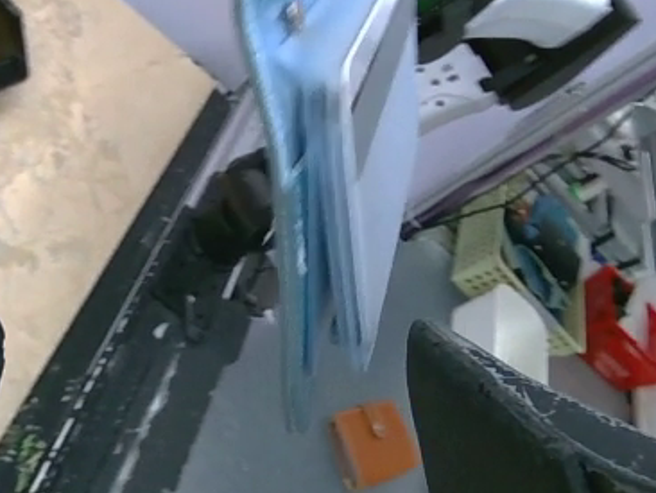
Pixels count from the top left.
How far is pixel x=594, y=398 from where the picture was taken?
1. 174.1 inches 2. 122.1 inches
2
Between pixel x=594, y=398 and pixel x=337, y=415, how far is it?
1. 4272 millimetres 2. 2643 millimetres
2
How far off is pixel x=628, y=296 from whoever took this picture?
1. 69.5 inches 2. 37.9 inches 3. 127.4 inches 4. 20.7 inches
3
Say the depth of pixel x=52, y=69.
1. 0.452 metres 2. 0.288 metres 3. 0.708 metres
3
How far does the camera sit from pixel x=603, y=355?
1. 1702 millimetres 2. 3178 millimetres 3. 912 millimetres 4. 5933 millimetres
2
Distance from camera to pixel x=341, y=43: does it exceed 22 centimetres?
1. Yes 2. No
2
